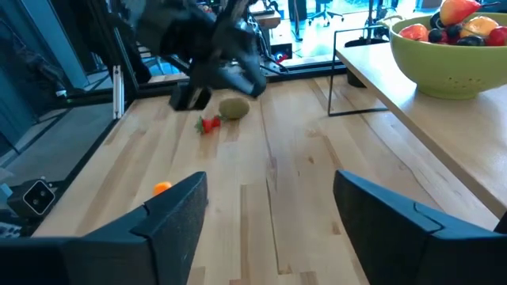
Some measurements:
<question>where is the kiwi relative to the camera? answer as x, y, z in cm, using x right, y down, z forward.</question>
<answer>(-4.2, -8.3, 59.9)</answer>
